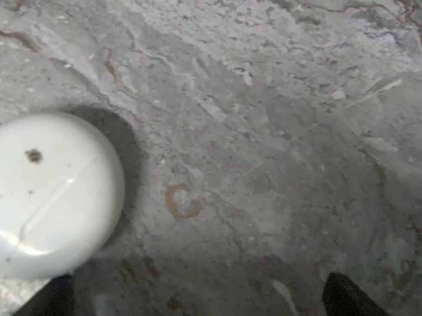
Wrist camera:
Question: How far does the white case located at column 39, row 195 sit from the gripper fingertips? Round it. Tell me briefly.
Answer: The white case located at column 39, row 195 sits 6 cm from the gripper's fingertips.

